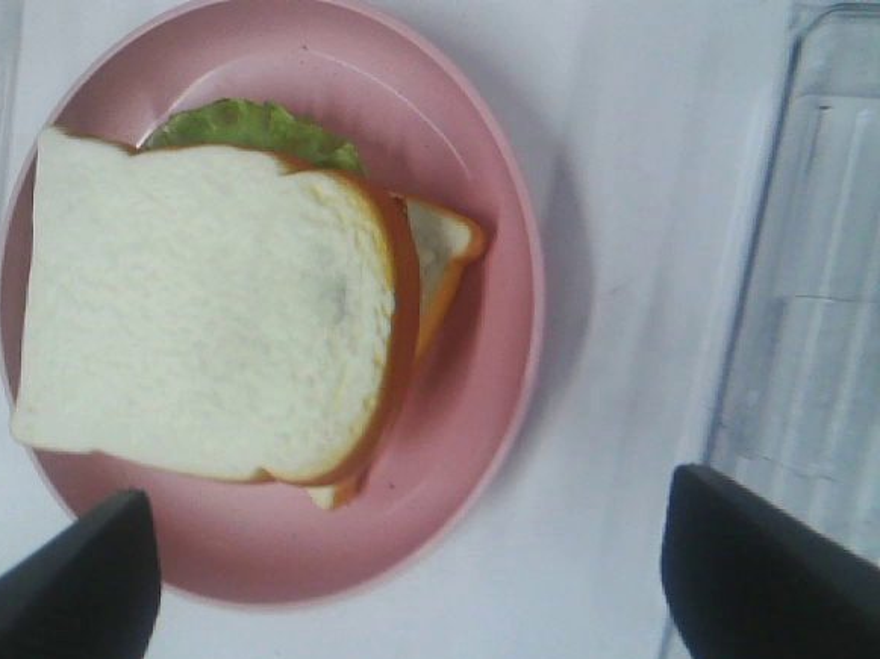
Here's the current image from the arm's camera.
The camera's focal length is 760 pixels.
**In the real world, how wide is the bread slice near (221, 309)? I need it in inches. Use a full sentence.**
The real-world width of the bread slice near (221, 309) is close to 5.2 inches.

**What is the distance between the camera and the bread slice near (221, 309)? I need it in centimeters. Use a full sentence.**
The z-distance from the camera to the bread slice near (221, 309) is 23.0 centimeters.

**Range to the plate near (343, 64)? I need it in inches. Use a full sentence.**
From the viewpoint of this photo, the plate near (343, 64) is 10.3 inches away.

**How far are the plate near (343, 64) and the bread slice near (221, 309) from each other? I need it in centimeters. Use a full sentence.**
The Euclidean distance from the plate near (343, 64) to the bread slice near (221, 309) measures 9.7 centimeters.

